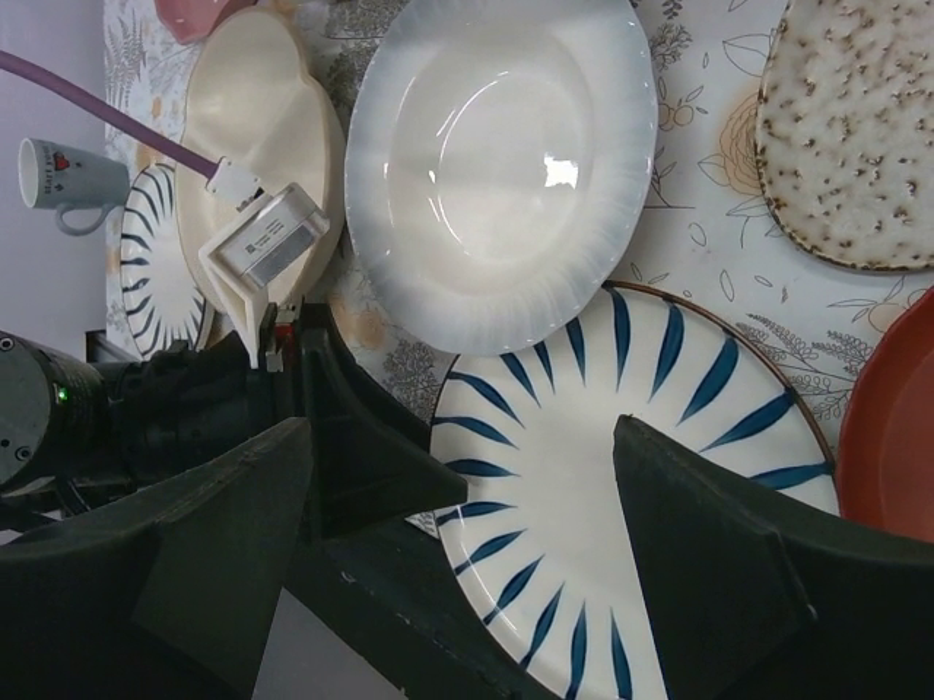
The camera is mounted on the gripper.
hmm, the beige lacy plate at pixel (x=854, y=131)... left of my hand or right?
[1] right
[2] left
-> 1
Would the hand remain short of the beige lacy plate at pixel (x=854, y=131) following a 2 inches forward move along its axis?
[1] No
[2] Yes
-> 2
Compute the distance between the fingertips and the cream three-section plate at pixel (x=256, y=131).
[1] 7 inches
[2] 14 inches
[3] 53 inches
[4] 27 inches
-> 2
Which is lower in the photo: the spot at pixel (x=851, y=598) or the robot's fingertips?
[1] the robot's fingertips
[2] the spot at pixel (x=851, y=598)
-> 2
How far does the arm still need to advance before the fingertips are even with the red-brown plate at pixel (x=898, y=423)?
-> 1 inch
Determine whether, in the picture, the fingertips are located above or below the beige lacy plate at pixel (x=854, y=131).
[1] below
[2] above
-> 1
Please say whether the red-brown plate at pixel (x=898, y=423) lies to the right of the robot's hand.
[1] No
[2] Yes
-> 2
